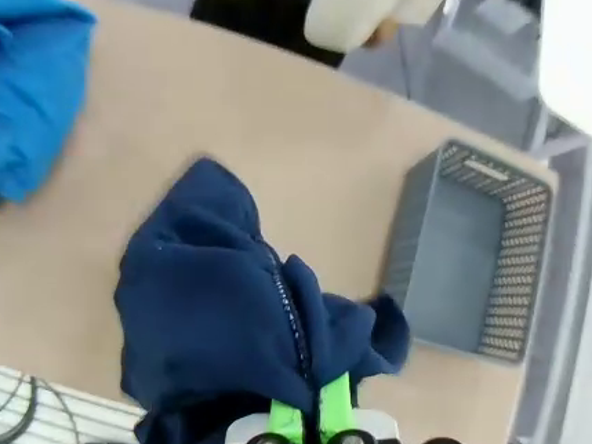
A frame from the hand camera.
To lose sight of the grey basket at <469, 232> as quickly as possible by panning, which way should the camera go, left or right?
Left
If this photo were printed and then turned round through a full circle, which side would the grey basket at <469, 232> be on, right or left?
Right
